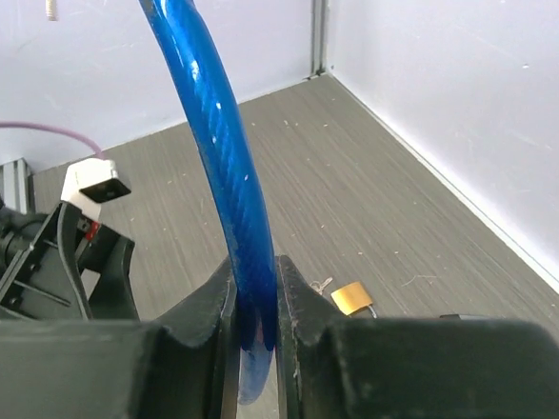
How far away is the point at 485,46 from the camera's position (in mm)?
537

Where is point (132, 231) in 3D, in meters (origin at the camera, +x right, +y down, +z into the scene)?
(-0.260, 0.040, 0.652)

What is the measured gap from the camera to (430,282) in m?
0.56

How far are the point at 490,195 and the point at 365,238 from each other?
0.22m

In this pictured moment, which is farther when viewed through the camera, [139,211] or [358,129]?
[358,129]

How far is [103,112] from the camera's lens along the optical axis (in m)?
0.80

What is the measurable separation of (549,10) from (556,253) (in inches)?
12.91

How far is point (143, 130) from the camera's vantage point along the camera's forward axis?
85.8 centimetres

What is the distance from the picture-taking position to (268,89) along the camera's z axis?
915 millimetres

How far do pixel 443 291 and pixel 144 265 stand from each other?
18.42 inches

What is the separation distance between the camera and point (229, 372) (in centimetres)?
8.6

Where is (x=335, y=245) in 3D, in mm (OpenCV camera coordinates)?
(91, 58, 614)

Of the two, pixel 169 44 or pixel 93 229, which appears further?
pixel 93 229

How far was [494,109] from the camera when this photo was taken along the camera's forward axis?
56.1 cm

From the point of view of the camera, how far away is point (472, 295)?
1.797 ft

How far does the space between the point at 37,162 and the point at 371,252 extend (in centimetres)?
74.1

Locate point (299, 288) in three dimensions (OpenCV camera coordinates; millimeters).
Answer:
(5, 22, 103)

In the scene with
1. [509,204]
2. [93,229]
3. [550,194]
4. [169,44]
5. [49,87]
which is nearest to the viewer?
[169,44]

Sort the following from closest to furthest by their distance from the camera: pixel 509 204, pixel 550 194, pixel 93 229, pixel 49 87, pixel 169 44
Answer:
pixel 169 44
pixel 93 229
pixel 550 194
pixel 509 204
pixel 49 87

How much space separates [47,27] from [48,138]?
0.24 metres

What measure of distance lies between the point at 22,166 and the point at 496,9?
2.931 feet

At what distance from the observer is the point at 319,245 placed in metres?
0.61

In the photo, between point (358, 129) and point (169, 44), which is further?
point (358, 129)
